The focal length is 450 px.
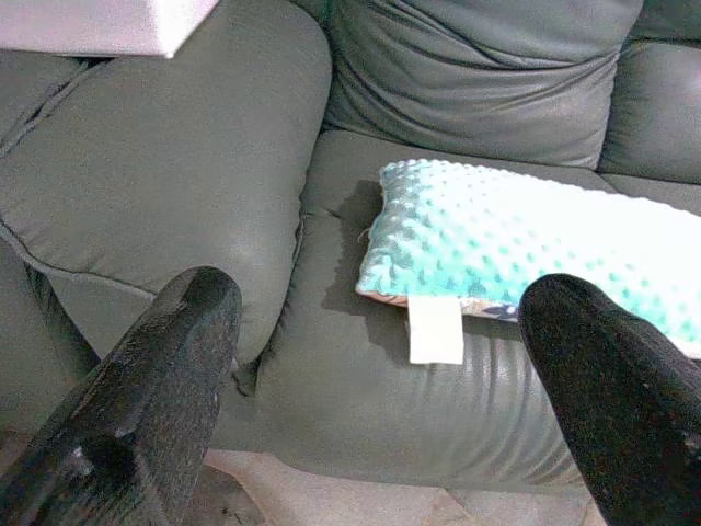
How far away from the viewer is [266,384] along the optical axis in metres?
0.446

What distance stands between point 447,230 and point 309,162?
282 mm

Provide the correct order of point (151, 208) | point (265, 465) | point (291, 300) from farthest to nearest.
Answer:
point (265, 465), point (291, 300), point (151, 208)

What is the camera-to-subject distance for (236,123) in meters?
0.463

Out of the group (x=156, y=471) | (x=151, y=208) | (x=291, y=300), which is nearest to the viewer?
(x=156, y=471)

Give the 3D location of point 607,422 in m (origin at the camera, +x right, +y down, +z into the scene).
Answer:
(0.042, 0.026, 0.073)

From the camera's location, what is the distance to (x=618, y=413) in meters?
0.070

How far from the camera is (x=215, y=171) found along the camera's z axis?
0.403 m

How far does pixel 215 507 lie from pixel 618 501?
2.618 ft

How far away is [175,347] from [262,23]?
70.6 centimetres

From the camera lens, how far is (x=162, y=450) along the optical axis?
0.209 ft

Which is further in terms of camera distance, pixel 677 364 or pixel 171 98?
pixel 171 98

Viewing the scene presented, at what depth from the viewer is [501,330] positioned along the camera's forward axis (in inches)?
17.98

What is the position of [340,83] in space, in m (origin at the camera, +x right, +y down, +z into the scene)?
(-0.026, -0.318, 0.778)

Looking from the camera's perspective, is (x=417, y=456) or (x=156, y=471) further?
(x=417, y=456)

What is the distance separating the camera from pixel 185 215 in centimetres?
36.3

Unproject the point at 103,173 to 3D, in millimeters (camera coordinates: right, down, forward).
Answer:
(-206, -74, 361)

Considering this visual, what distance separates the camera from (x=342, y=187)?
630 millimetres

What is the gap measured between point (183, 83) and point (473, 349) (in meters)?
0.415

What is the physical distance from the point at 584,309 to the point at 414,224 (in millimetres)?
366

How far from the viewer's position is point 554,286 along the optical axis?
0.092 meters

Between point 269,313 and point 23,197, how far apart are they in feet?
0.704
